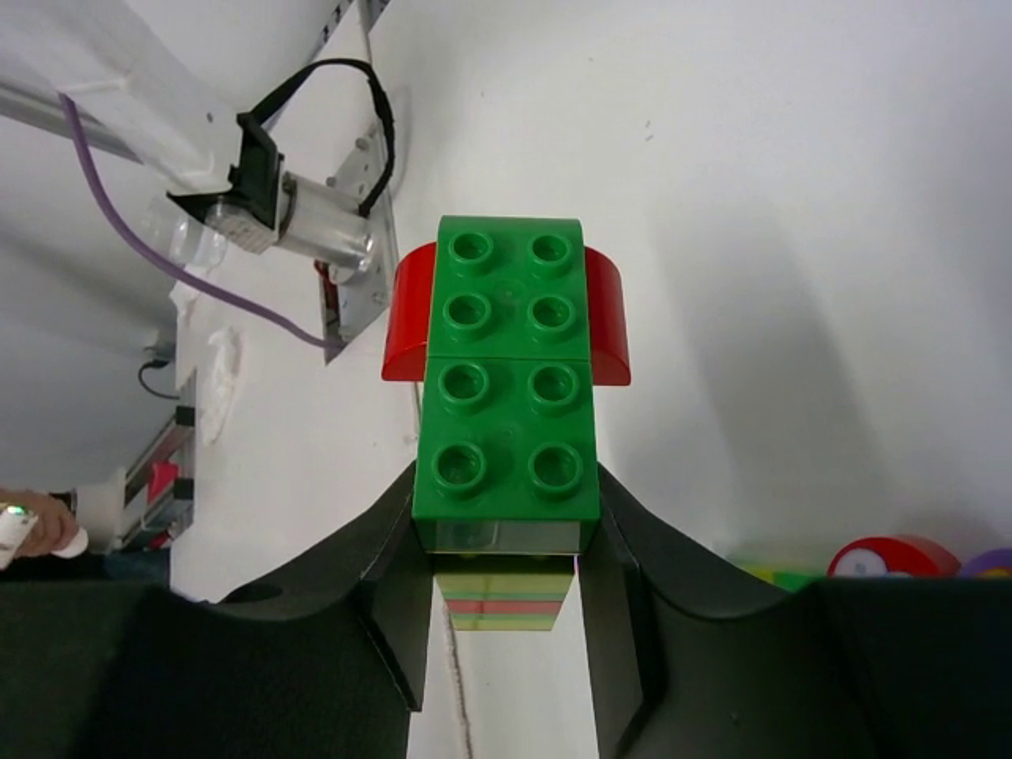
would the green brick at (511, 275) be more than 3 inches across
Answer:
no
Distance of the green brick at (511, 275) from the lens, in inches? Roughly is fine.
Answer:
5
